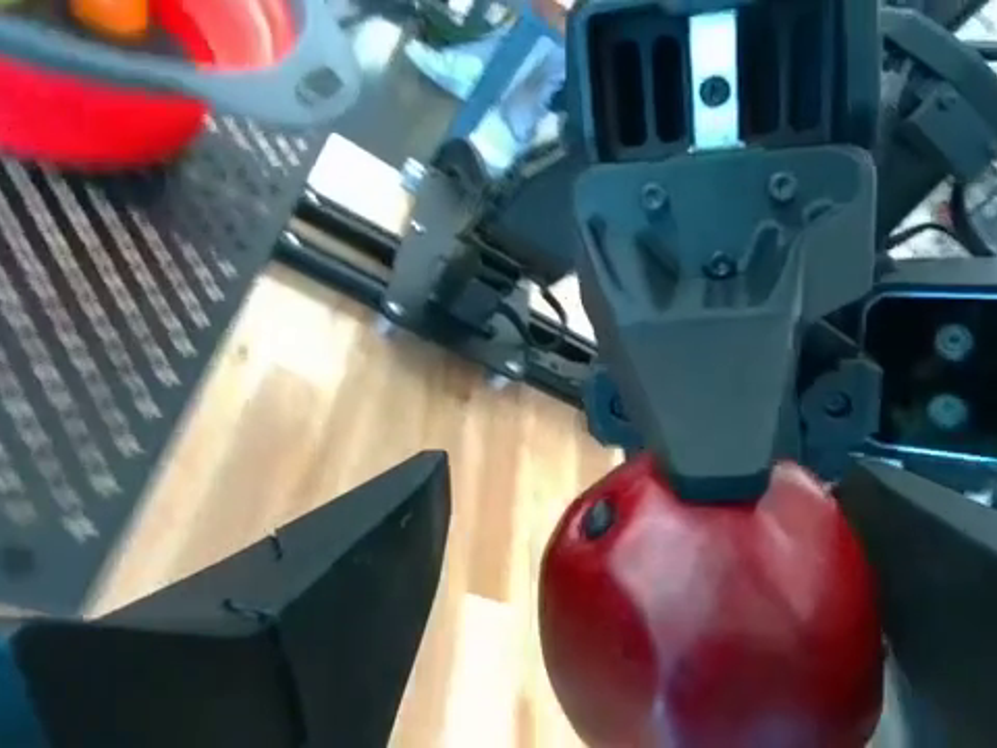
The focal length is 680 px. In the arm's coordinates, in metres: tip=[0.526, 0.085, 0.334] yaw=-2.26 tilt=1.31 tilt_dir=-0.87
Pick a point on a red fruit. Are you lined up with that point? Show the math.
Red fruit: pixel (713, 626)
Spot straight below the gripper: (648, 497)
Gap right in the picture ~ -0.001 m
Gap up in the picture ~ -0.030 m
Picture right, in the arm's axes = (cos(yaw), sin(yaw)) = (cos(-2.26), sin(-2.26)) = (-0.636, -0.772)
Picture up, in the arm's axes = (-sin(yaw), cos(yaw)) = (0.772, -0.636)
Move = gap right * picture right + gap up * picture up = -0.001 * (-0.636, -0.772) + (-0.030) * (0.772, -0.636) = (-0.023, 0.020) m
Goal = tip + move = (0.526, 0.085) + (-0.023, 0.020) = (0.503, 0.105) m
Distance to move = sqrt((-0.023)**2 + 0.020**2) = 0.030 m
Lined up (within 0.02 m)? 0.030 >= 0.02, so no
